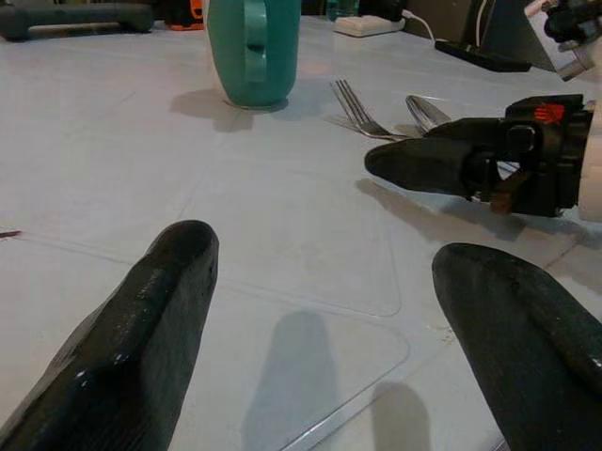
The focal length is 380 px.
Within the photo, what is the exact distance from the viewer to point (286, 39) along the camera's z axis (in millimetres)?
293

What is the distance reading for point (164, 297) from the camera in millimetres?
66

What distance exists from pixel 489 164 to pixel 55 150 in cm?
26.3

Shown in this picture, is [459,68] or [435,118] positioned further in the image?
[459,68]

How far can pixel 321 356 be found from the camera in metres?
0.135

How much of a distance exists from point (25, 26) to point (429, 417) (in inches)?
24.22

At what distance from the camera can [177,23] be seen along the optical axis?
600 mm

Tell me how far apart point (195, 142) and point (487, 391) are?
9.56 inches

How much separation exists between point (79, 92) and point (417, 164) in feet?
1.021

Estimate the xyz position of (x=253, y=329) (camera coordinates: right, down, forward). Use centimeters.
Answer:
(-1.9, 3.9, 14.3)

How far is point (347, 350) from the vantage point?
0.138 m

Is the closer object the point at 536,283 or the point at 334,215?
the point at 536,283

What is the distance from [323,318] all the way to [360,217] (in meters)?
0.075

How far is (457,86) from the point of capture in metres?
0.441

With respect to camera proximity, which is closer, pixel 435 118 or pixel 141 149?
pixel 141 149

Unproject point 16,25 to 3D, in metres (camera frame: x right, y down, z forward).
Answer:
(-0.356, -0.247, 0.471)

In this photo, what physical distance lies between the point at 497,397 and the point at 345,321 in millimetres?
76

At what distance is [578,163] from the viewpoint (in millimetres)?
179

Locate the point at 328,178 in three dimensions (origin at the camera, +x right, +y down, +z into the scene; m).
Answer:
(0.016, -0.030, 0.241)

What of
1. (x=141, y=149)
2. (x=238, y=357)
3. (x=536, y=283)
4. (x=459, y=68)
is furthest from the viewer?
(x=459, y=68)

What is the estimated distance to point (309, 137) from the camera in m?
0.290

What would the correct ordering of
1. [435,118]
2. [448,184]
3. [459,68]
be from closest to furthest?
1. [448,184]
2. [435,118]
3. [459,68]

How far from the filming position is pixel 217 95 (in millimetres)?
355
